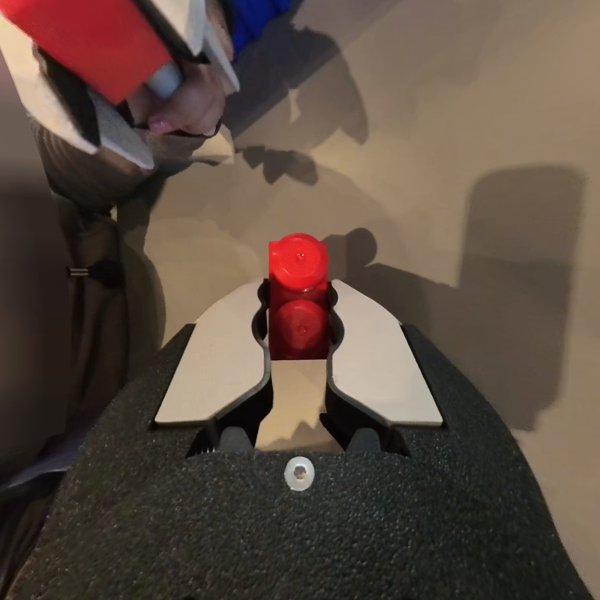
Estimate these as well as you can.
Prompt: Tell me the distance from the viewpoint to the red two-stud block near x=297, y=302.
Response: Around 11.0 cm.

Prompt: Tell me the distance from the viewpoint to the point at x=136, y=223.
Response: Around 31.5 cm.

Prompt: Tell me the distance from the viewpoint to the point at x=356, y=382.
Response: Around 7.1 cm.

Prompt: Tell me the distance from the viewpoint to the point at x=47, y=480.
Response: Around 26.6 cm.

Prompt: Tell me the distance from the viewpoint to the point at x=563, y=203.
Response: Around 13.1 cm.

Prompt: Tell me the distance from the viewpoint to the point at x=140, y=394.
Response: Around 6.8 cm.

